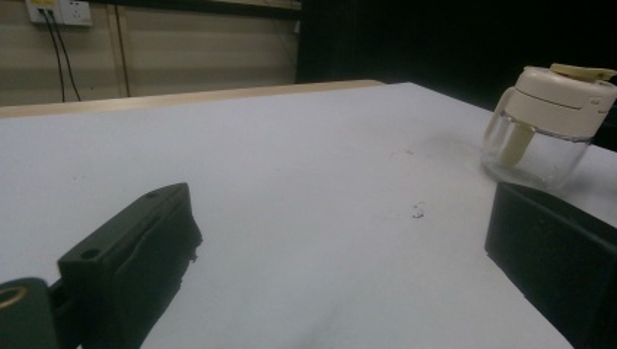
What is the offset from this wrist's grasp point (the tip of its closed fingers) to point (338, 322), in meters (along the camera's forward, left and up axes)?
(0.059, -0.007, -0.073)

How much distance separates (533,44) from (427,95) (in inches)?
11.25

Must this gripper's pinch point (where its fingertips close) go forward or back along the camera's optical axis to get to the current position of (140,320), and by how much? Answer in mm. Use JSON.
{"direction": "back", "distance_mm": 50}

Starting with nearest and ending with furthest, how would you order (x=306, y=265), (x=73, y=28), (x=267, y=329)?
(x=267, y=329), (x=306, y=265), (x=73, y=28)

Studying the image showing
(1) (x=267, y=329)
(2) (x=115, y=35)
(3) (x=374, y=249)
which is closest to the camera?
(1) (x=267, y=329)

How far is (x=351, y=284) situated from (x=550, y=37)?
29.88 inches

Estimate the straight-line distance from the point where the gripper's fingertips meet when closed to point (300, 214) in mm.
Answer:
138

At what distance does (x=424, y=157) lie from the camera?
373 mm

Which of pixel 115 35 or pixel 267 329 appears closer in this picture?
pixel 267 329

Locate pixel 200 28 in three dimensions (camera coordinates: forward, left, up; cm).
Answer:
(143.5, 49.6, 66.9)

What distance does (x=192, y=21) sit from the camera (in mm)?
1400

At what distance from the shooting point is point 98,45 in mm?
1219

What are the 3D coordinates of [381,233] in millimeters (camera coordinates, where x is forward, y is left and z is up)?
(243, -56, -45)

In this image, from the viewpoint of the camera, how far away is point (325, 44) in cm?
154.6

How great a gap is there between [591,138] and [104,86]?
1.532 m

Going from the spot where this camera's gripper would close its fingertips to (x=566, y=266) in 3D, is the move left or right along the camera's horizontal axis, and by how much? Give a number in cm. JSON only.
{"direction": "right", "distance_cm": 4.6}

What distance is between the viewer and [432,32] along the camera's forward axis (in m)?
0.885

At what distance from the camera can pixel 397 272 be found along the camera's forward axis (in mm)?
210

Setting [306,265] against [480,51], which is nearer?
[306,265]

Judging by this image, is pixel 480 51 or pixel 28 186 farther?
pixel 480 51

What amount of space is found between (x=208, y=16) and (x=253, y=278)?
153.1cm

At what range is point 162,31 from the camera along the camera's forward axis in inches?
52.94

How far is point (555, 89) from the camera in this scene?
0.935 ft

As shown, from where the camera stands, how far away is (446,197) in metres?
0.303

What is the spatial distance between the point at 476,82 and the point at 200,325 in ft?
2.787

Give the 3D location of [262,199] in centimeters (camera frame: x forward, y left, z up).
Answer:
(25.7, 3.7, -2.0)

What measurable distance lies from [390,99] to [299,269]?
1.444 feet
